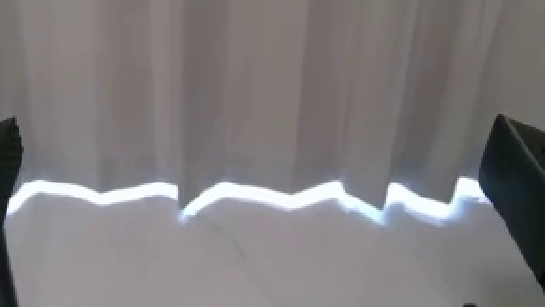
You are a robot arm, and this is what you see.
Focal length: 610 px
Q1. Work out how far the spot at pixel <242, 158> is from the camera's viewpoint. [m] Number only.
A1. 1.39

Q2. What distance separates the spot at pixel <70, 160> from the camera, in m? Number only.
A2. 1.31

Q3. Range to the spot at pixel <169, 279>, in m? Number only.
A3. 1.13

